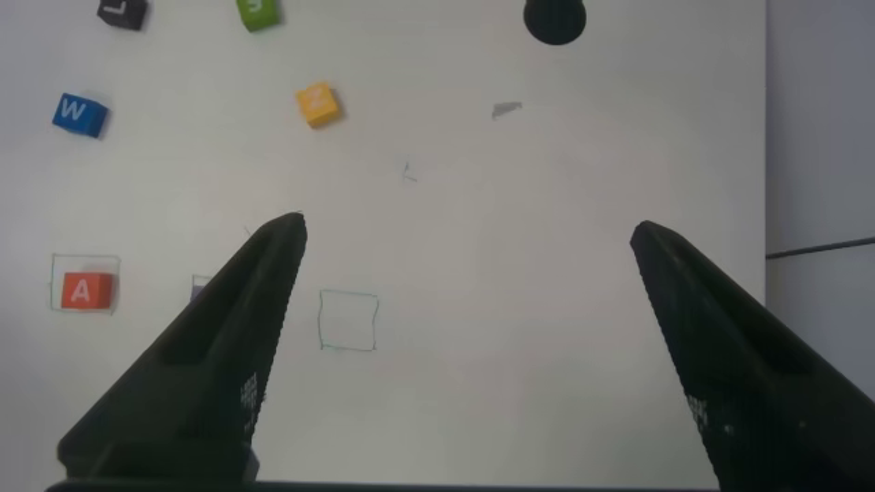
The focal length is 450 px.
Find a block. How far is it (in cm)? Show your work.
Location: (79, 115)
Endpoints: (74, 131), (85, 99)
Apparent size = sqrt((85 - 74)**2 + (131 - 99)**2) = 34 px
True size ~ 2.9 cm
Distance = focal length * true size / apparent size = 450 * 2.9 / 34 = 38.4 cm
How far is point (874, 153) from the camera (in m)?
0.323
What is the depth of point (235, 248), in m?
0.383
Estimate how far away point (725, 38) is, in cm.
41.3
